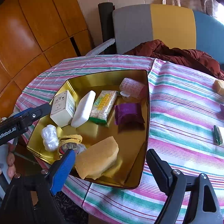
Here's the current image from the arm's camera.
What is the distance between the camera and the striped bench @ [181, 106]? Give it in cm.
Close to 22.8 cm.

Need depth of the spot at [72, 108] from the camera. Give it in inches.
11.2 in or so.

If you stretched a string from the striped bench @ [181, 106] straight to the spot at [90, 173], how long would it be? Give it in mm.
About 253 mm apart.

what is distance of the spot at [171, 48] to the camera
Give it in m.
It's about 0.671 m away.

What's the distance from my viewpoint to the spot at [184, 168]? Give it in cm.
I'd say 14.2 cm.

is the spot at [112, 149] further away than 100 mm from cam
yep

